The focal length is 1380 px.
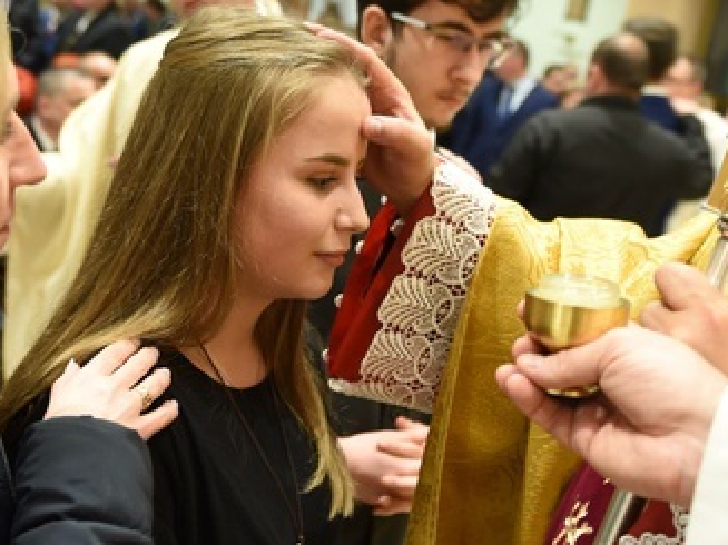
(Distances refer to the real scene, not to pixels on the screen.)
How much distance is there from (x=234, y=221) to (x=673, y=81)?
7941 millimetres

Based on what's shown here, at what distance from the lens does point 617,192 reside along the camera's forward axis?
5457mm

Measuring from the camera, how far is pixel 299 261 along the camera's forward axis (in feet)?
5.63

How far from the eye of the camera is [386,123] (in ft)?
6.20

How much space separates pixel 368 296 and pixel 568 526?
48cm

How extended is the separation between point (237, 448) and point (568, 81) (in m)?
11.4

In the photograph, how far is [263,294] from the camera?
1.75m

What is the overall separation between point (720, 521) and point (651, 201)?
4526 millimetres

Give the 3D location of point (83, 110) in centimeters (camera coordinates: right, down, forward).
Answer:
(-73, -42, 357)

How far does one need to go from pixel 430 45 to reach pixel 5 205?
1.77m

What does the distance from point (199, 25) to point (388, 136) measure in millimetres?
301

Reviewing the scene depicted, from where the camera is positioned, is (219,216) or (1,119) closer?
(1,119)

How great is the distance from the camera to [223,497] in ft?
5.28

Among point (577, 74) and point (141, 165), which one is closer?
point (141, 165)

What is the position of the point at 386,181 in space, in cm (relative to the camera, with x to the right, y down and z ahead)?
(3, -13, 202)

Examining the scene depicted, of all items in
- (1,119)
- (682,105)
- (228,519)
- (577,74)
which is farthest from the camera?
(577,74)

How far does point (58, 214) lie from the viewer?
3.52 metres

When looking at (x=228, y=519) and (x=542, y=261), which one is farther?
(x=542, y=261)

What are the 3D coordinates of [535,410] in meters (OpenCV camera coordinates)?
(0.18, 0.14, 1.45)

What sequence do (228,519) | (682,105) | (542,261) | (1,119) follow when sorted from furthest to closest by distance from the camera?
(682,105)
(542,261)
(228,519)
(1,119)

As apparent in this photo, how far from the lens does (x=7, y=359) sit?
363 cm

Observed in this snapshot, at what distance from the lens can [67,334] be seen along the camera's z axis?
1685 millimetres

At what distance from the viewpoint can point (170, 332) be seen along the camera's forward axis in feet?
5.51
